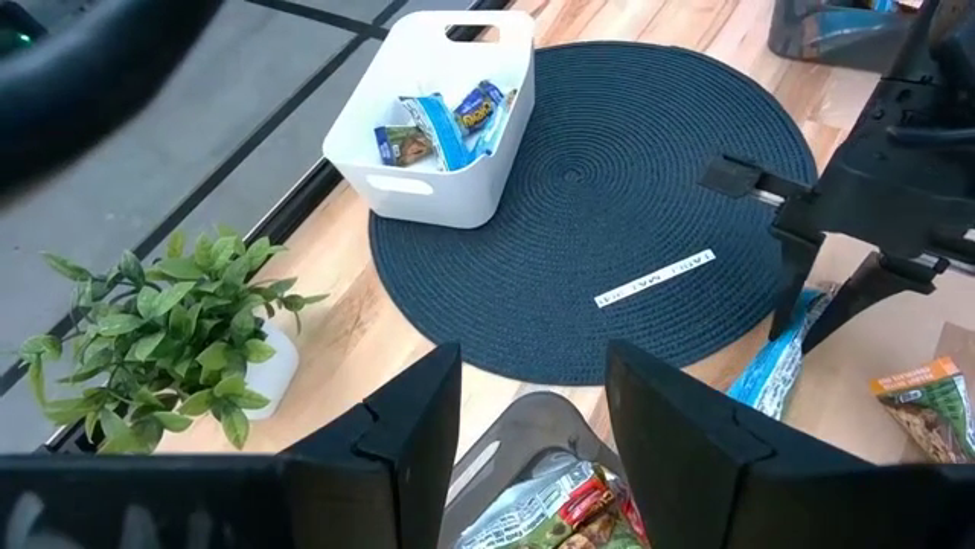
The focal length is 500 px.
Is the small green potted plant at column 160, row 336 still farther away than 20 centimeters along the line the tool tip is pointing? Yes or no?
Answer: No
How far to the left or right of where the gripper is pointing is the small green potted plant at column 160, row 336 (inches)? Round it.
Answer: Roughly 7 inches to the left.
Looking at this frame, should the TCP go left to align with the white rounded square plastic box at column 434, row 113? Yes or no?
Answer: Yes
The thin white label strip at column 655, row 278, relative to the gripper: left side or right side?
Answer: My answer: right.
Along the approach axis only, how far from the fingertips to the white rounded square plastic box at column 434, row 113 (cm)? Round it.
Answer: Around 38 centimeters to go.
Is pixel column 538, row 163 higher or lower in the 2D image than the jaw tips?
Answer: Pixel column 538, row 163 is higher in the 2D image.
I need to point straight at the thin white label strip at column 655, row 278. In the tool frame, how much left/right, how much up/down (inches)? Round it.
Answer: Shift 5 inches to the right and 3 inches down.
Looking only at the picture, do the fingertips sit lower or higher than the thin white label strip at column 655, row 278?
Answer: The fingertips are lower in the picture.
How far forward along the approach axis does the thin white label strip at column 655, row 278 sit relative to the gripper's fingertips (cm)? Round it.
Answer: It's 26 centimeters.
